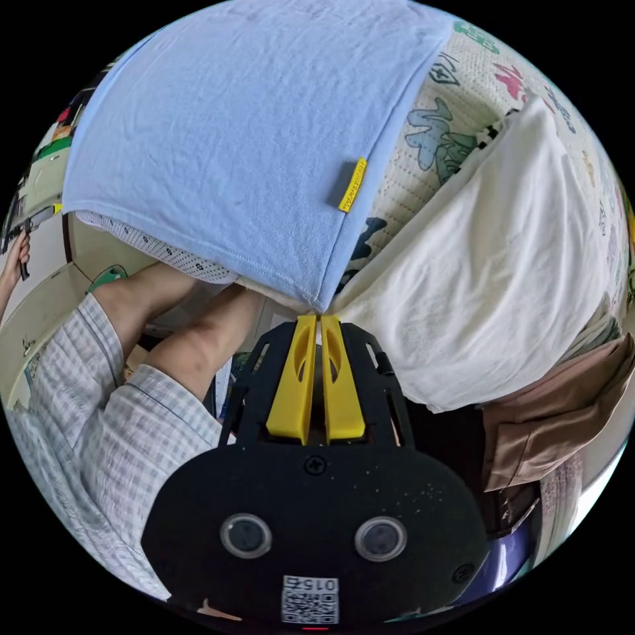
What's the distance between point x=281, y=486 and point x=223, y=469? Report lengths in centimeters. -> 1.9 cm
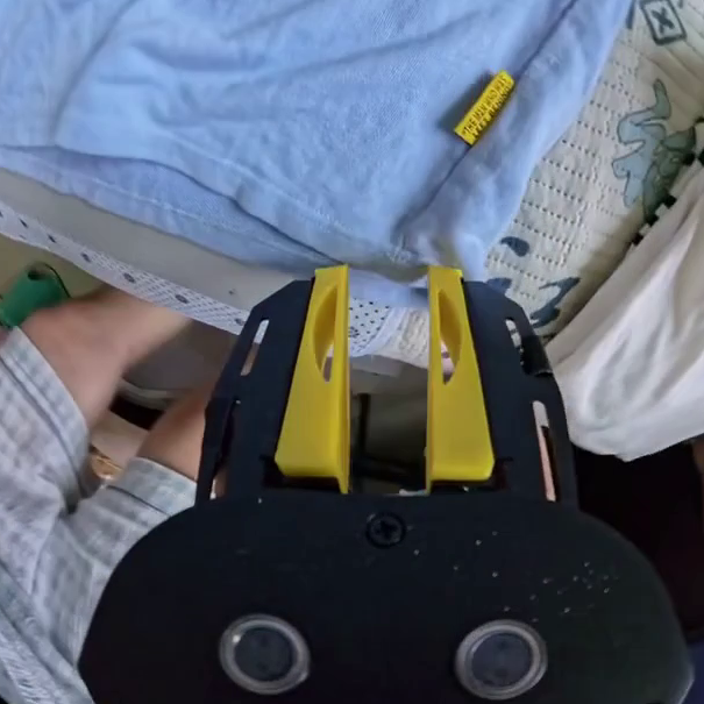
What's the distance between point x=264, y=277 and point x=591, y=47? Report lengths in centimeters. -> 26.7 cm
